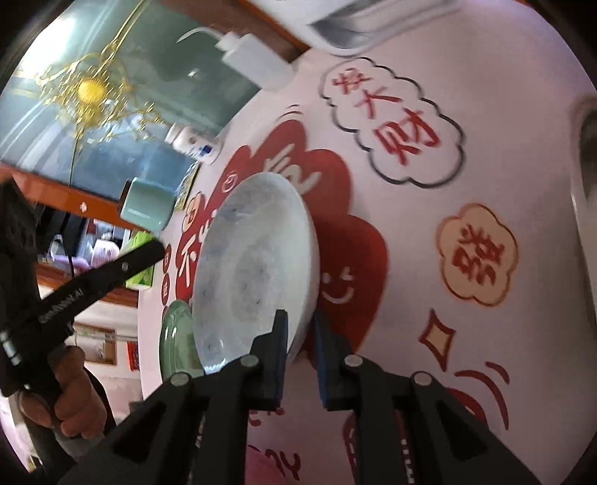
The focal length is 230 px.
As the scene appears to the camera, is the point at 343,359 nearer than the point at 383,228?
Yes

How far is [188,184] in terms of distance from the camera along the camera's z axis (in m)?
0.413

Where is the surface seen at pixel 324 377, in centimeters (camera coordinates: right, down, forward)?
(0.9, 4.2, 7.2)

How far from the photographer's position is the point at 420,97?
0.436 feet

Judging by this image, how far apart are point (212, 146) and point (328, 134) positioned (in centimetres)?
24.7

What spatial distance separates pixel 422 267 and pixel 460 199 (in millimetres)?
49

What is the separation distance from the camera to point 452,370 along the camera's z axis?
90 mm

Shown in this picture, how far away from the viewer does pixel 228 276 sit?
21.2 cm

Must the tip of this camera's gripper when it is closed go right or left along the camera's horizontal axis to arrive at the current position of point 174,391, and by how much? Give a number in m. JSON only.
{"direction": "left", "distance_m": 0.042}

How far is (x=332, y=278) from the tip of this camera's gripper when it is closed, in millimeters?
40

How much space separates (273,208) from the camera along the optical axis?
0.176 meters

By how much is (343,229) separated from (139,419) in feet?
0.511

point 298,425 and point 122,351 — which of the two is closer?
point 298,425

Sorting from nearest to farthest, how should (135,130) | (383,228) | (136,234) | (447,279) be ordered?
(447,279)
(383,228)
(135,130)
(136,234)

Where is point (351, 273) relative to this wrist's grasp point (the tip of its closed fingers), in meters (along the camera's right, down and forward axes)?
(0.033, -0.026, 0.017)

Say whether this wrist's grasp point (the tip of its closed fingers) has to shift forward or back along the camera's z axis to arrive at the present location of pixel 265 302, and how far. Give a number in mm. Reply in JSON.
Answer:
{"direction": "forward", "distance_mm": 42}

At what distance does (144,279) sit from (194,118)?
1.268ft

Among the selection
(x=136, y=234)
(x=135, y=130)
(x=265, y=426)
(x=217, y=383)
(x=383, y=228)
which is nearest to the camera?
(x=217, y=383)

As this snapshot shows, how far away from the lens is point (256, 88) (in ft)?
1.188

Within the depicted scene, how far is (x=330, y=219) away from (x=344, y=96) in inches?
5.55

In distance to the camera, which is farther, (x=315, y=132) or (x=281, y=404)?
(x=315, y=132)

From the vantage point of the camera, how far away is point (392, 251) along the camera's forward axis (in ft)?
0.431

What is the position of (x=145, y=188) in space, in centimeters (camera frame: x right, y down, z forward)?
(-34.9, -15.5, 41.4)

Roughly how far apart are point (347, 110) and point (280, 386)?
22.3 cm

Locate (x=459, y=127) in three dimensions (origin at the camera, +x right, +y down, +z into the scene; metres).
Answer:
(0.112, -0.090, 0.110)

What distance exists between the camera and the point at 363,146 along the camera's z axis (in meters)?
0.162

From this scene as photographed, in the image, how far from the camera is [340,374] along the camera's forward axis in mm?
72
